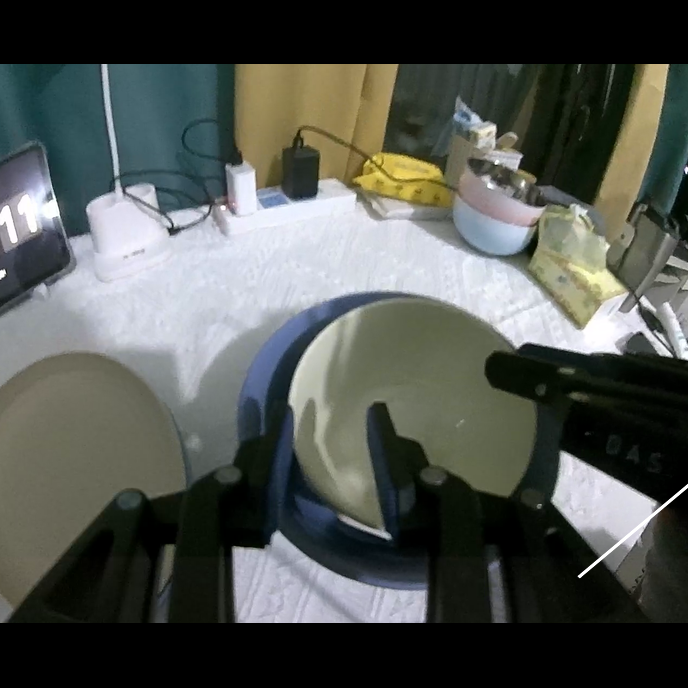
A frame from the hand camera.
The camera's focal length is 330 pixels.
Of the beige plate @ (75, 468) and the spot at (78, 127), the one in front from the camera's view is the beige plate @ (75, 468).
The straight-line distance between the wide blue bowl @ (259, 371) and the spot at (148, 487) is 10.7cm.
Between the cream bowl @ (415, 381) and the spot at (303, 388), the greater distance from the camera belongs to the cream bowl @ (415, 381).
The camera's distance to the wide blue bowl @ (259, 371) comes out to 15.8cm.
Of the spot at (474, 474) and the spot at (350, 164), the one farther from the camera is the spot at (350, 164).
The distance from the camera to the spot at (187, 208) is 40.4cm.
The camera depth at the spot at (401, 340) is 17.1cm.
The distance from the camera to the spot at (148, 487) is 16.2cm.
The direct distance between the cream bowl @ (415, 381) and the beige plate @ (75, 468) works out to 23.2cm.
